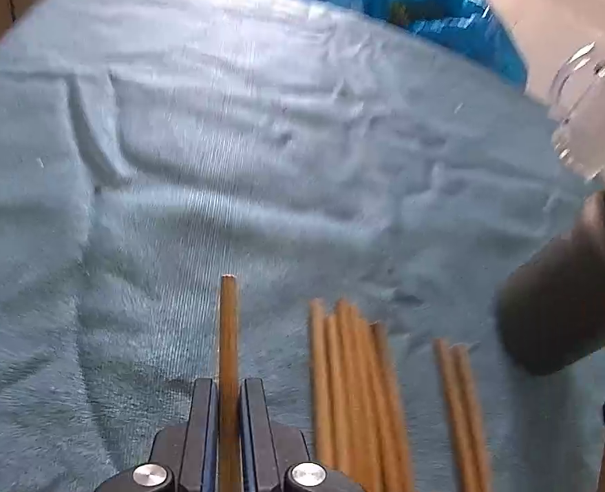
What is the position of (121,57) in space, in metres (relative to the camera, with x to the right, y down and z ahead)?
(-0.130, -0.147, 0.277)

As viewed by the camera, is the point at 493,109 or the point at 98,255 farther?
the point at 493,109

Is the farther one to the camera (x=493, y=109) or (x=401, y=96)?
(x=493, y=109)

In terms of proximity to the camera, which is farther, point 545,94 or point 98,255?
point 545,94

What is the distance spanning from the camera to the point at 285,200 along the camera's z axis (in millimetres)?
245

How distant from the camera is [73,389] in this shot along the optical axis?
14.9cm

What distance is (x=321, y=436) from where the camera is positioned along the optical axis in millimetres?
174

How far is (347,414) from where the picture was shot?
0.18 m

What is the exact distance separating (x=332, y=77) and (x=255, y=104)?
3.61 inches

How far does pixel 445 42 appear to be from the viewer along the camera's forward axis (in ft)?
1.69

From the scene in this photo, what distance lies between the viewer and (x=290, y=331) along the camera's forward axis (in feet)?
0.66

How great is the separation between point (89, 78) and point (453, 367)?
0.981ft

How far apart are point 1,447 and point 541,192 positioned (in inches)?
17.69

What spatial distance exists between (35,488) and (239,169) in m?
0.20

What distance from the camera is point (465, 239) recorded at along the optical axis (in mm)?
282

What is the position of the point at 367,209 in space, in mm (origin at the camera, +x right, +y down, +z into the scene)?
(41, -23, 264)

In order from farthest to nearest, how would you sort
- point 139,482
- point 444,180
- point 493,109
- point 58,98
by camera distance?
point 493,109, point 444,180, point 58,98, point 139,482

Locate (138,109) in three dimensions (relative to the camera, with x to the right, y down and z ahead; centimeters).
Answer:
(-10.3, -9.0, 25.0)

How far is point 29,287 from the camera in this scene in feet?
0.54

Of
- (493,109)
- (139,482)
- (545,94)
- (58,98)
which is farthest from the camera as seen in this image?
(545,94)

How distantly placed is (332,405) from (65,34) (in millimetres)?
338

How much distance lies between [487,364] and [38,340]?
0.24 meters

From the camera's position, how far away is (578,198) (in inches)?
15.71
